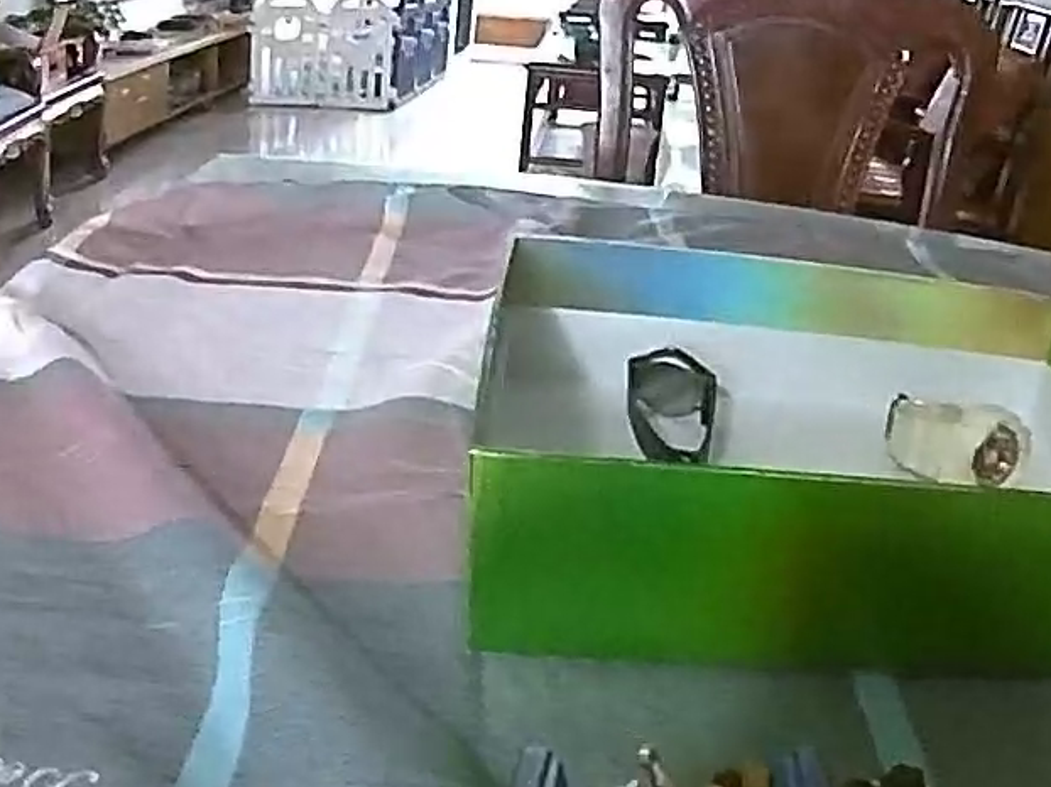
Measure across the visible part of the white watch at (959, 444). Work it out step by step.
Real size ≈ 6.6 cm
Opposite edges: (883, 435), (1029, 453)
Apparent size = √((1029 - 883)² + (453 - 435)²) = 147 px
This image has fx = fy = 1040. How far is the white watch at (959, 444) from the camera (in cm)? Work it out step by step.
Depth = focal length · real size / apparent size = 1040 · 6.6 / 147 = 46.7 cm
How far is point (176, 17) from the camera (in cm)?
413.6
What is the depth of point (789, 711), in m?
0.32
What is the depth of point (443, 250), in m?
0.63
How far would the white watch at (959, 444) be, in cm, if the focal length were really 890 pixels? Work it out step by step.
Depth = focal length · real size / apparent size = 890 · 6.6 / 147 = 40.0 cm
